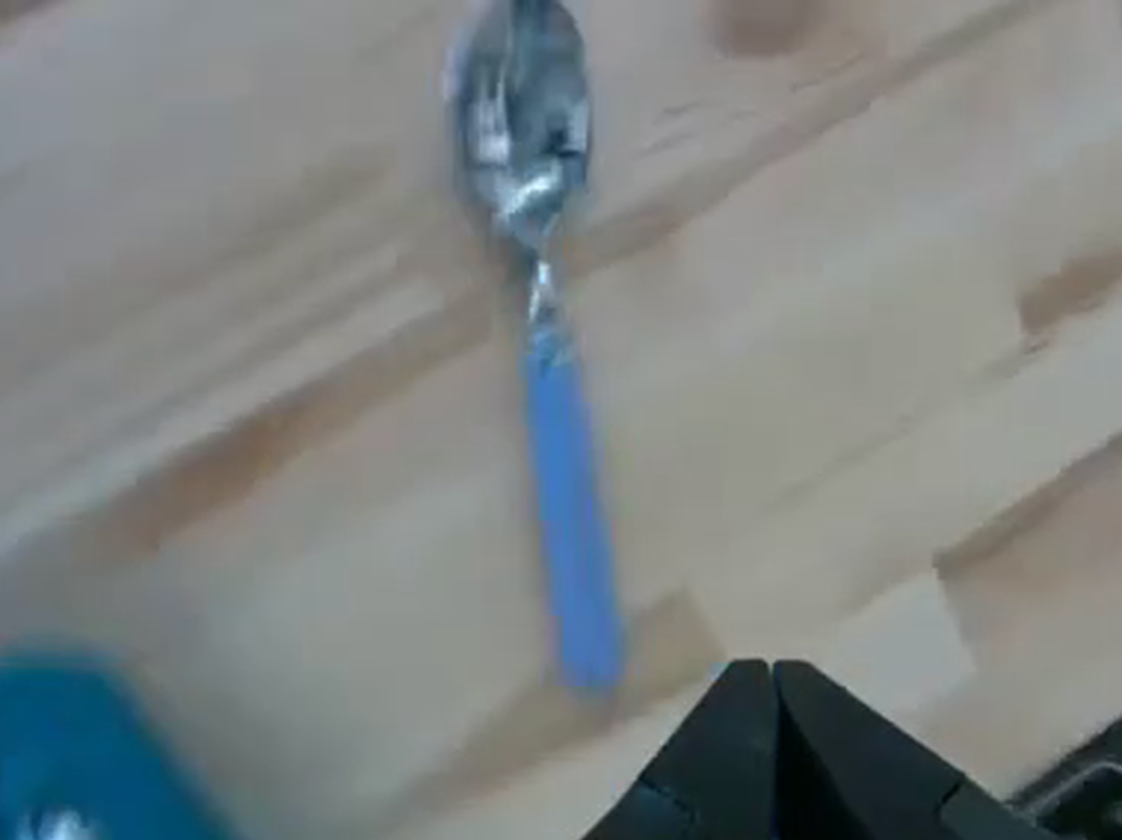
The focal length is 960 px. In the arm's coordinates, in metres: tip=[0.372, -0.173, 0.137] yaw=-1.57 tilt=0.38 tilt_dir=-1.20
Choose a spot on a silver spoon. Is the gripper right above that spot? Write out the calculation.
Silver spoon: pixel (519, 84)
Going straight down, the gripper lands at: (527, 500)
Offset right in the picture ~ 0.002 m
Offset up in the picture ~ 0.099 m
Picture right, in the arm's axes = (cos(yaw), sin(yaw)) = (cos(-1.57), sin(-1.57)) = (0.001, -1.000)
Picture up, in the arm's axes = (-sin(yaw), cos(yaw)) = (1.000, 0.001)
Move = offset right * picture right + offset up * picture up = 0.002 * (0.001, -1.000) + 0.099 * (1.000, 0.001) = (0.099, -0.002) m
New position = tip + move = (0.372, -0.173) + (0.099, -0.002) = (0.471, -0.175) m
Length of the move = sqrt(0.099**2 + (-0.002)**2) = 0.099 m
Lined up (within 0.02 m)? 0.099 >= 0.02, so no
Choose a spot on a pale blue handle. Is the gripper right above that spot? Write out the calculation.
Pale blue handle: pixel (578, 560)
Going straight down, the gripper lands at: (527, 500)
Offset right in the picture ~ 0.013 m
Offset up in the picture ~ -0.016 m
Picture right, in the arm's axes = (cos(yaw), sin(yaw)) = (cos(-1.57), sin(-1.57)) = (0.001, -1.000)
Picture up, in the arm's axes = (-sin(yaw), cos(yaw)) = (1.000, 0.001)
Move = offset right * picture right + offset up * picture up = 0.013 * (0.001, -1.000) + (-0.016) * (1.000, 0.001) = (-0.016, -0.013) m
New position = tip + move = (0.372, -0.173) + (-0.016, -0.013) = (0.356, -0.186) m
Length of the move = sqrt((-0.016)**2 + (-0.013)**2) = 0.021 m
Lined up (within 0.02 m)? 0.021 >= 0.02, so no
